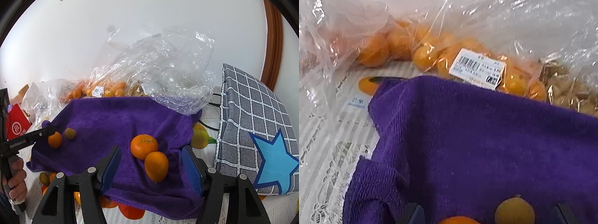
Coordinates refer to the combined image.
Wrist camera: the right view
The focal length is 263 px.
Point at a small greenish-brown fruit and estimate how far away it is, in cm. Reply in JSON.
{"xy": [514, 217], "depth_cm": 15.9}
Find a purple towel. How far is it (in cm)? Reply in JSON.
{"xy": [517, 144], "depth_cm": 24.6}
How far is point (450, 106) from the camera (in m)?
0.227
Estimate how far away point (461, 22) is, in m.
0.301
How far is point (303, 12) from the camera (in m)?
0.143
